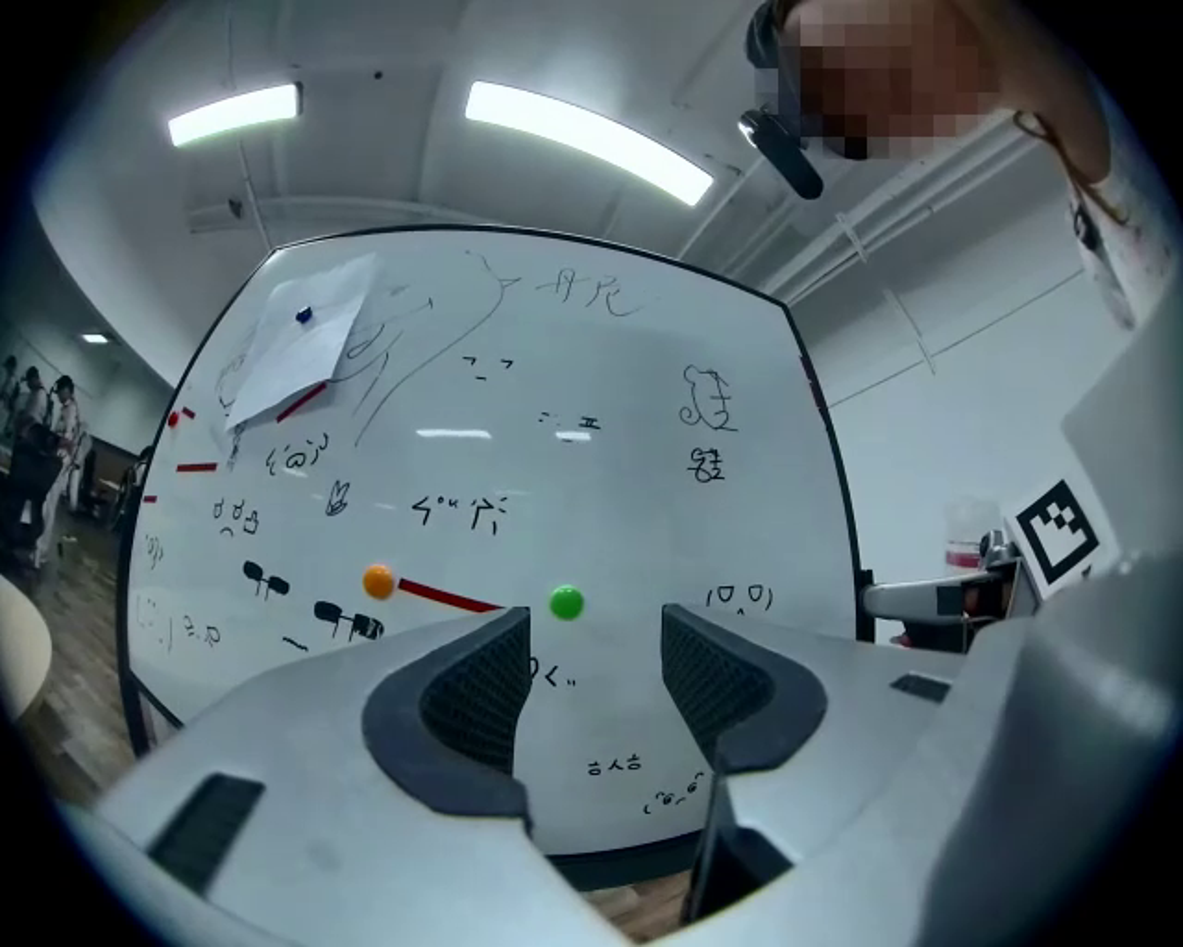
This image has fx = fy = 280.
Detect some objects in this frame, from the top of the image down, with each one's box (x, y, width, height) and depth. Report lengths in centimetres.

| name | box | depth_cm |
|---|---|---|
| whiteboard | [124, 228, 734, 627] | 30.2 |
| orange round magnet | [362, 564, 34, 35] | 21.1 |
| green round magnet | [551, 584, 33, 36] | 24.2 |

